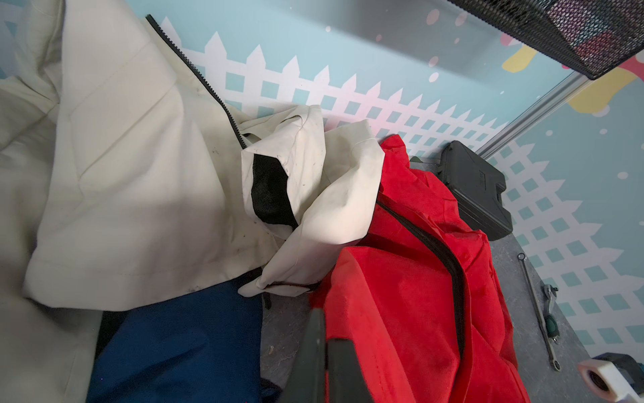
Q: Find the depth of point column 495, row 117. Use centimeters. No need to be exact. Number only.
A: 64
Q: distance from point column 407, row 114 to point column 236, row 62? Use centimeters. No need to be exact. Number only.
A: 39
Q: Check which of point column 407, row 114 and point column 360, row 39 is farther from the camera.
A: point column 407, row 114
Q: What's the depth to point column 568, row 81? Use centimeters. No need to be exact. Number only.
A: 57
Q: Let me know the depth of point column 439, row 94. Use centimeters. No need to be exact. Number only.
A: 52
Q: Distance of point column 106, row 284 from the lens? Use centimeters. No need to be exact. Number only.
A: 16
Q: Depth reading at point column 236, row 62? Use centimeters. No need to be exact. Number only.
A: 36
